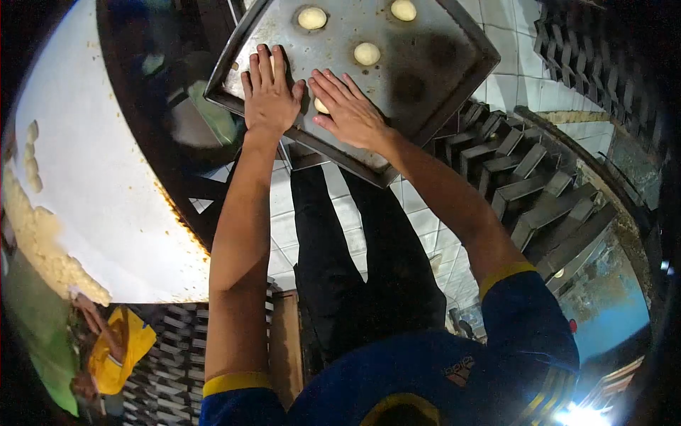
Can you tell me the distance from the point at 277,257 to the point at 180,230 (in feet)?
4.272

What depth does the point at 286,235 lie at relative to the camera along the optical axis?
1.452 m

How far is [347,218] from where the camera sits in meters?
1.446

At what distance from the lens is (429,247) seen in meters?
1.748

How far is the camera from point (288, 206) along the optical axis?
1.288m

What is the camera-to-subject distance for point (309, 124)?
0.440m

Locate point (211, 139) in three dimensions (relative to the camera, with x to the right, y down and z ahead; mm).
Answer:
(-338, -202, 485)

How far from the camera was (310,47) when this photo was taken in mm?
332

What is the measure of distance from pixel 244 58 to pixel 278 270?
60.80 inches

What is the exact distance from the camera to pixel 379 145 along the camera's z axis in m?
0.386

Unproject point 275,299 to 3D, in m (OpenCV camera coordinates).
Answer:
(-0.549, 0.714, 1.743)

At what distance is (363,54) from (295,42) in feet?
0.437

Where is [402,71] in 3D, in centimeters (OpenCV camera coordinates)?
(13.2, -30.3, 37.8)

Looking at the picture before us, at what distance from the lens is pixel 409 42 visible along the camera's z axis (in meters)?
0.334

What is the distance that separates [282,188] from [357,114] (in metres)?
0.889

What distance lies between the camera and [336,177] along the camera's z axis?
126.0cm

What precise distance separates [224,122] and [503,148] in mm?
902
